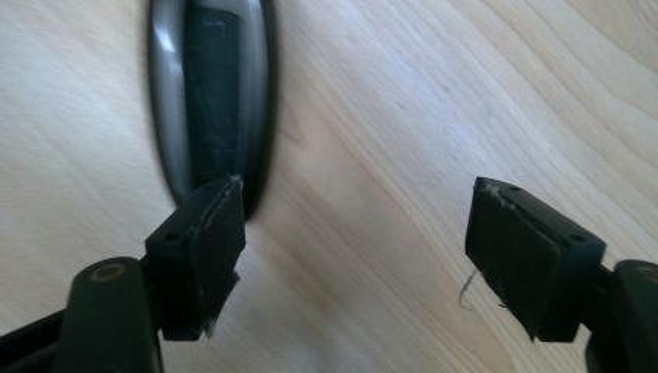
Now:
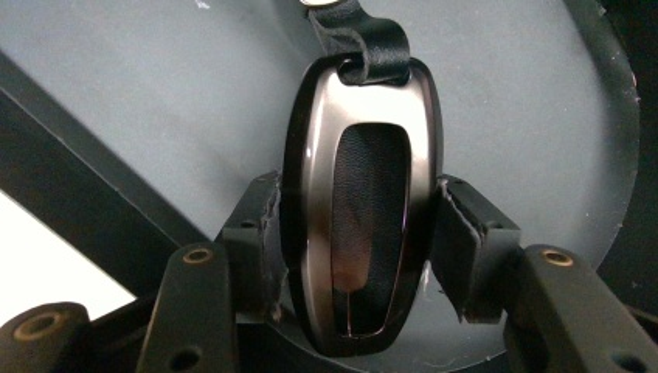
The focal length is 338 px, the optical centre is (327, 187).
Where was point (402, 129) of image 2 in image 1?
moved
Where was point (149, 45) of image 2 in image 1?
out of view
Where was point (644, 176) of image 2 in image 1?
out of view
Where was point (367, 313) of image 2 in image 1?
out of view
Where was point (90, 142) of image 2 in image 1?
out of view
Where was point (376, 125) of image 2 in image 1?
moved
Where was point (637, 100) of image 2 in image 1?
out of view
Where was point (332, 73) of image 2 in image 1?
out of view
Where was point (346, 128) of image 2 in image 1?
moved
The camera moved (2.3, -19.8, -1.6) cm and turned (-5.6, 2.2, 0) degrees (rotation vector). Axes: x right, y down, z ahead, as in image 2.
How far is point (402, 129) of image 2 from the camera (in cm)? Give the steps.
In image 1: it moved, so can't triangulate
Depth by eye ≈ 7.7 cm
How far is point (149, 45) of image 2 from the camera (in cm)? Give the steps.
In image 1: out of view, so can't triangulate
Depth by eye ≈ 9.4 cm
